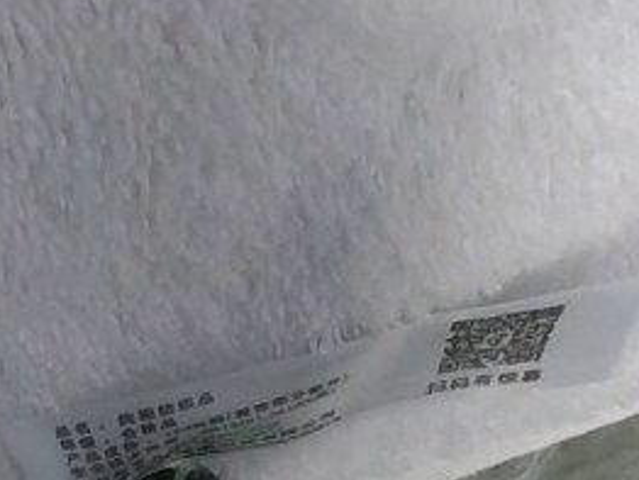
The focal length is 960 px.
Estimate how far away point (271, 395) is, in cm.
13.6
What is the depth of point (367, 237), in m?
0.119
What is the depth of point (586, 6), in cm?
10.2
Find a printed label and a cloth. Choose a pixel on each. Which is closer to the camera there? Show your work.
Printed label: pixel (84, 454), depth ~ 13.7 cm
Cloth: pixel (47, 101), depth ~ 9.7 cm
Depths: 9.7 < 13.7
Closer: cloth
